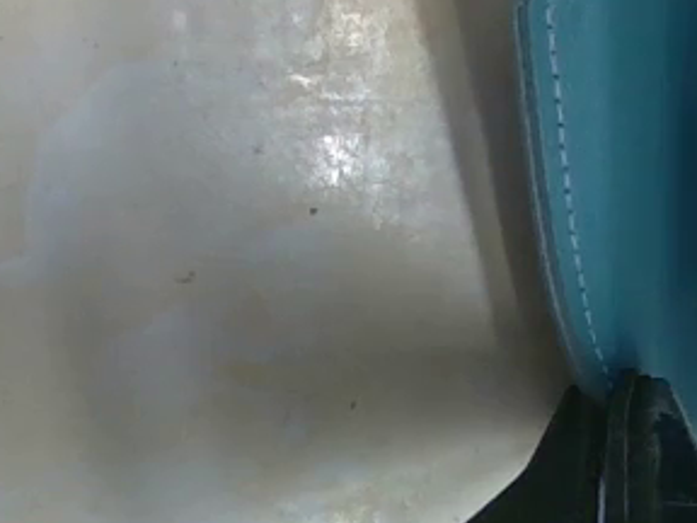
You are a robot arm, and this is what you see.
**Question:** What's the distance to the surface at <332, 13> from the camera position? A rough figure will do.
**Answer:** 11 centimeters.

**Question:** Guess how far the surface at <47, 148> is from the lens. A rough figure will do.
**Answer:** 11 centimeters.

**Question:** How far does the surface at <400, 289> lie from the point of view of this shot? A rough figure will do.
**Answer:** 13 centimeters.

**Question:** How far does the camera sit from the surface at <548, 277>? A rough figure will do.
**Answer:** 13 centimeters.

